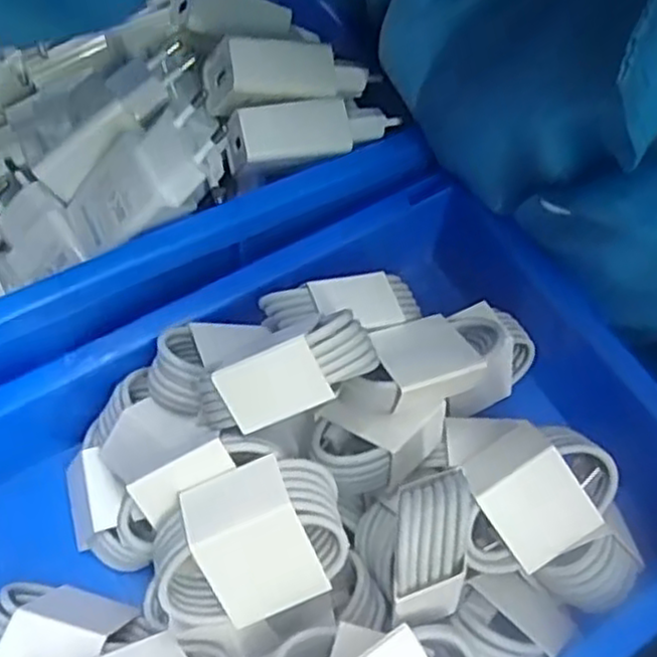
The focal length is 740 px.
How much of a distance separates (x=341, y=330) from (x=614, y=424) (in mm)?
152

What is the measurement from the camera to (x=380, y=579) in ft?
0.913

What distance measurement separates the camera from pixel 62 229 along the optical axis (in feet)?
1.034

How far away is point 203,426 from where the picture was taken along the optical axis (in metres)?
0.293

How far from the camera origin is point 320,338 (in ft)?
0.801

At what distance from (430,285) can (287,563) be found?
0.628 feet

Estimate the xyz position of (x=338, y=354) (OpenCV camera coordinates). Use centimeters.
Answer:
(0.3, 0.9, 24.8)

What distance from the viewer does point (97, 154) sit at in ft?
1.023

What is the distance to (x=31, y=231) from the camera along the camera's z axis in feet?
1.046

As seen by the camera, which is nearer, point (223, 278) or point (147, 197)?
point (147, 197)

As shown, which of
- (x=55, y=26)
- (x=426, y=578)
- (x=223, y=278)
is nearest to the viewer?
(x=426, y=578)

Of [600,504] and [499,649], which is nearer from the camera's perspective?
[499,649]

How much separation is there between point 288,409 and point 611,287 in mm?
140

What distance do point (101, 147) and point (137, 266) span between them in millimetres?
60

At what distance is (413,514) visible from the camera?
242mm

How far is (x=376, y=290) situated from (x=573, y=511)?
0.115m

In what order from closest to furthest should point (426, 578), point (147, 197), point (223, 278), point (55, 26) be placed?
point (426, 578) → point (55, 26) → point (147, 197) → point (223, 278)

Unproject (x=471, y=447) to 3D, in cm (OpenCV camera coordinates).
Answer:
(5.8, 4.8, 29.8)

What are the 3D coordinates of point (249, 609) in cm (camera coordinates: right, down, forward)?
(-2.7, 9.5, 25.0)

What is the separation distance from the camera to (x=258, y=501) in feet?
0.802

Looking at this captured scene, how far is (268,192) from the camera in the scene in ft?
1.010

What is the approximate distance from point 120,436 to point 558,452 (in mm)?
170
